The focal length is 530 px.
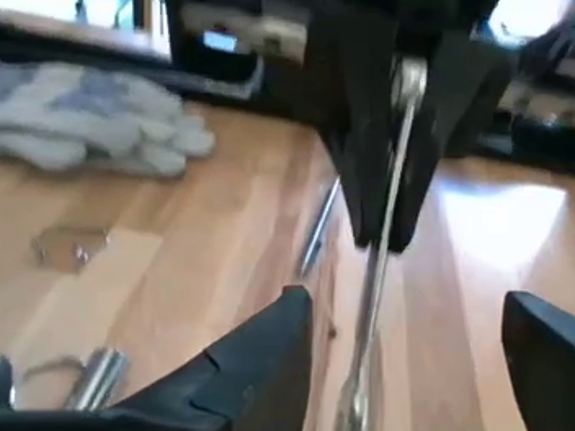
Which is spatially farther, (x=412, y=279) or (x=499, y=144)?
(x=499, y=144)

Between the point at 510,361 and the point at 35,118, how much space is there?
1.493 feet

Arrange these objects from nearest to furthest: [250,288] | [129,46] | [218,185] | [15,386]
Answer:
[15,386]
[250,288]
[218,185]
[129,46]

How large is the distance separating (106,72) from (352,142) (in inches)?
17.76

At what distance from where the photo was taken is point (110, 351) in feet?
1.020

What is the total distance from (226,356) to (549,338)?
5.0 cm

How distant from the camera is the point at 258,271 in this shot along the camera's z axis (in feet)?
1.257

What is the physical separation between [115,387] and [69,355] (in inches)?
1.40

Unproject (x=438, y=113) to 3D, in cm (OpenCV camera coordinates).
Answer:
(5.1, -3.4, 17.5)

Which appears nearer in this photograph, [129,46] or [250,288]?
[250,288]

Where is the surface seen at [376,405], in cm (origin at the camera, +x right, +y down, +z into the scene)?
(5.2, 11.0, 30.0)

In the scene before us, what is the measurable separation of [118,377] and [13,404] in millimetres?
50

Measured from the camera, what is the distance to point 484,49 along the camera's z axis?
18.1 cm

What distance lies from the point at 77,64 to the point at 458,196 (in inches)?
17.04

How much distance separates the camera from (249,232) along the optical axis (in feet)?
1.371

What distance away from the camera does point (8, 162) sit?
0.455 meters

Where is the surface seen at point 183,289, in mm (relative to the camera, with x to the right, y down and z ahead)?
(-68, 50, 360)

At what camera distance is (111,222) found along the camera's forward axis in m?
0.409

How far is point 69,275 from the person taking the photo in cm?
36.1

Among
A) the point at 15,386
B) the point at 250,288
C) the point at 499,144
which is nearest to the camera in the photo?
the point at 15,386

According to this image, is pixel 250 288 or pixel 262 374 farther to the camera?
pixel 250 288

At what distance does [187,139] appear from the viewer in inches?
19.59

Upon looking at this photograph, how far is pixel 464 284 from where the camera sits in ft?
1.290
